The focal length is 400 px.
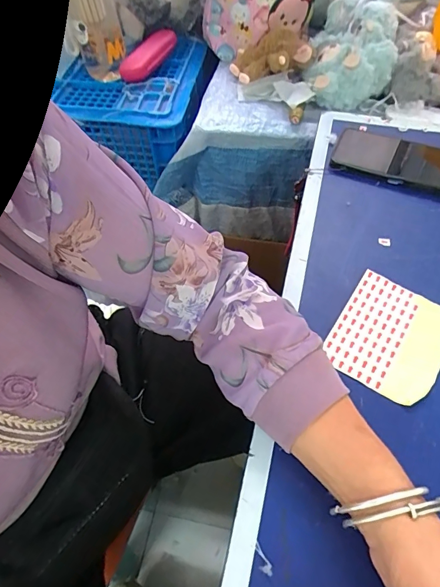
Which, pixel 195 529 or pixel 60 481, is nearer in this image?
pixel 60 481

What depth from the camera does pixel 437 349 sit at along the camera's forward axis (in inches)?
25.31

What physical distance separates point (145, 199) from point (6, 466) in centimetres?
21.3

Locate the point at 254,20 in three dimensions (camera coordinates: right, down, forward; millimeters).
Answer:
(56, -443, 640)

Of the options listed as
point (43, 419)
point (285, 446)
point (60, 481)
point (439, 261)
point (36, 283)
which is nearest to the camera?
point (36, 283)

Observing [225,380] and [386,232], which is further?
[386,232]

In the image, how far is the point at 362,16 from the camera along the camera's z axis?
23.53 inches

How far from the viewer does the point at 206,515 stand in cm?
77.7

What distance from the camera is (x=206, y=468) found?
814 mm

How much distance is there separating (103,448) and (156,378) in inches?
4.64

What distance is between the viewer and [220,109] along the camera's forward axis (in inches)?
24.76

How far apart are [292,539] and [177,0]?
0.825m

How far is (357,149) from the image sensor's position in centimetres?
53.9

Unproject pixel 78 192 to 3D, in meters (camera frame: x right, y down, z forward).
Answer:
(-0.088, -0.063, 0.246)

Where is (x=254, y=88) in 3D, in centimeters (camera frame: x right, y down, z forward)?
(5.5, -33.0, 63.5)

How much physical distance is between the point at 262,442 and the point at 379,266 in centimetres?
22.8

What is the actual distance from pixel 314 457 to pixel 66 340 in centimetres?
20.4

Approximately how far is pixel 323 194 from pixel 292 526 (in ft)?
1.190

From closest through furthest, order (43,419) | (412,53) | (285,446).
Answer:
(43,419) → (285,446) → (412,53)

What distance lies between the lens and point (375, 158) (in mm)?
533

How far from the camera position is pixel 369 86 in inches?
23.14

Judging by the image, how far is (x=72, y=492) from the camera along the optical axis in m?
0.369

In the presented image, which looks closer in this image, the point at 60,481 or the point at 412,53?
the point at 60,481
